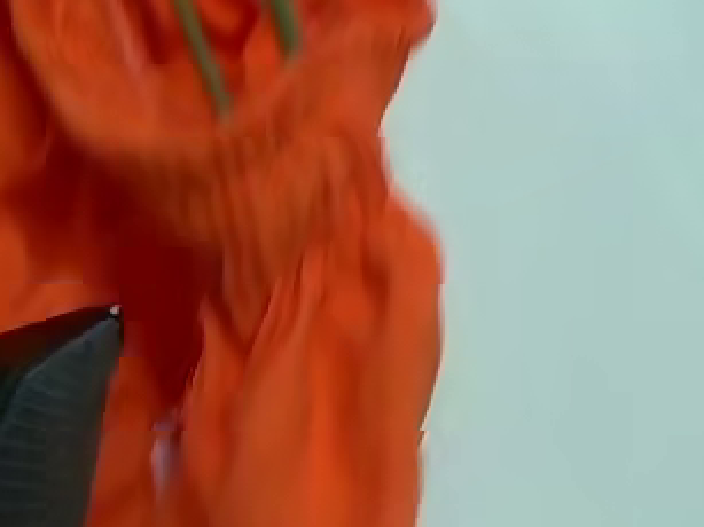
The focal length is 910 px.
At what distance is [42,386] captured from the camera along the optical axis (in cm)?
7.9

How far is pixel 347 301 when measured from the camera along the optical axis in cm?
15.9

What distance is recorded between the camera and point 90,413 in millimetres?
93

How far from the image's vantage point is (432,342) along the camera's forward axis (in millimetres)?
165

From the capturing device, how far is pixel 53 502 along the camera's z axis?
80 millimetres
